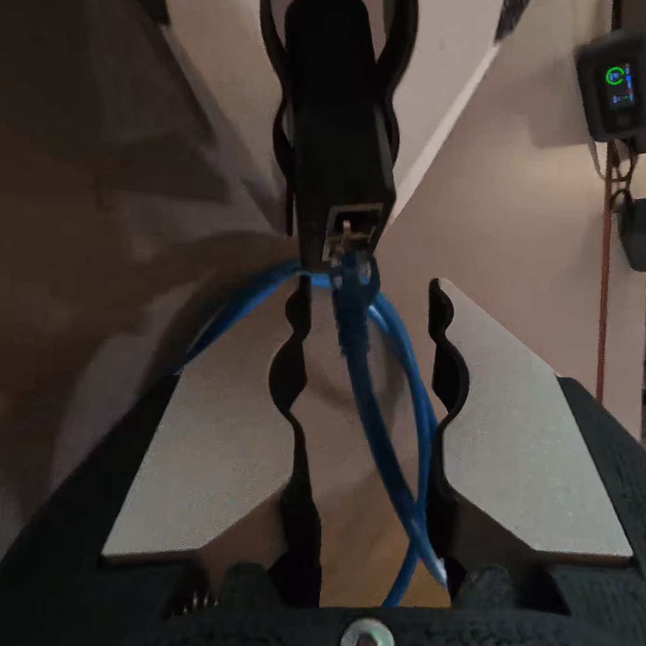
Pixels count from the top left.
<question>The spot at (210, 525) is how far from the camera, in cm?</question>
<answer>It's roughly 6.9 centimetres from the lens.</answer>
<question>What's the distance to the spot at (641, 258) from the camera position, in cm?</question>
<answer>45.6 centimetres from the camera.</answer>
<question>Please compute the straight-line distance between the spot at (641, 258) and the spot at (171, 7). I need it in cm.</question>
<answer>Approximately 51.3 centimetres.</answer>
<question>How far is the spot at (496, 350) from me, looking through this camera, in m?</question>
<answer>About 0.098 metres from the camera.</answer>
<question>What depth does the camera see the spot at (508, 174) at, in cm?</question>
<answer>Estimated at 29.0 centimetres.</answer>
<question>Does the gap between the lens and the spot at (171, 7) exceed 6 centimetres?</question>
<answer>Yes</answer>
